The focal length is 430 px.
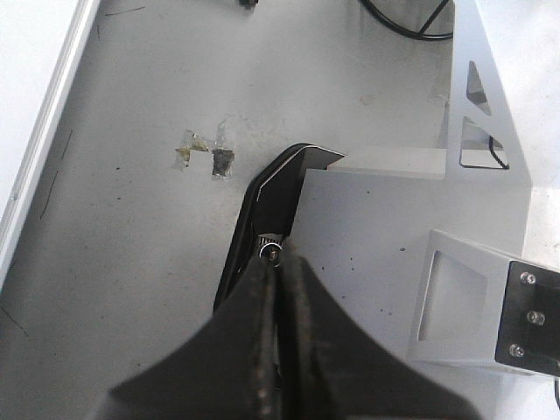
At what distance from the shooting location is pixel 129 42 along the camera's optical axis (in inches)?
38.69

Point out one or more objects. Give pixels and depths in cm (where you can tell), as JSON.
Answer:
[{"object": "white metal bracket", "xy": [478, 106], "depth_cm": 41.4}, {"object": "black cable", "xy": [415, 33]}]

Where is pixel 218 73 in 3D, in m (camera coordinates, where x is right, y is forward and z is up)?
(-0.148, 1.021, 0.279)

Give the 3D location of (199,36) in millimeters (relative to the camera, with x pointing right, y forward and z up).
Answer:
(-191, 1021, 365)

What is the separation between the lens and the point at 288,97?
41.63 inches

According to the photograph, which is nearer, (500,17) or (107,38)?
(500,17)

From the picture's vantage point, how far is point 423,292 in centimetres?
50.2

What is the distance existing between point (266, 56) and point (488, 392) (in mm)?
867

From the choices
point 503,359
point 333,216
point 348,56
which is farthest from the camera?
point 348,56

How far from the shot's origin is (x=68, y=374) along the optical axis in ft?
2.838

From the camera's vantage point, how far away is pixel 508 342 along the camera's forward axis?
0.941 ft

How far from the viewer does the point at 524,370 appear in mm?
287

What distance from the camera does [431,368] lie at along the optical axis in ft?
1.451

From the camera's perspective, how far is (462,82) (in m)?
0.409

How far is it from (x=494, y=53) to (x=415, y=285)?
0.929ft

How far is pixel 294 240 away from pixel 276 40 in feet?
1.735

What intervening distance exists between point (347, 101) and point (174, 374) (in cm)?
108.2

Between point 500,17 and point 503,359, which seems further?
point 500,17
